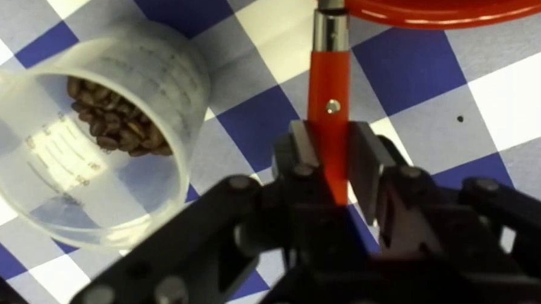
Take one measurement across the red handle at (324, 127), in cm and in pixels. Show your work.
True span ≈ 1.3 cm
Edge pixels: (311, 127), (347, 128)
Span in the image = √((347 − 311)² + (128 − 127)²) = 36 px
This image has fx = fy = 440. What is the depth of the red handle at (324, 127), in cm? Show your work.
Distance from the camera = focal length × true span ÷ span in the image = 440 × 1.3 ÷ 36 = 15.9 cm
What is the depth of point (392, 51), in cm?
21.2
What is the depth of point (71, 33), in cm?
23.4
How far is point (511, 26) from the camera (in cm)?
19.8
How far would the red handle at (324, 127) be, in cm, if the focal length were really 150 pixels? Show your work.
Distance from the camera = focal length × true span ÷ span in the image = 150 × 1.3 ÷ 36 = 5.4 cm
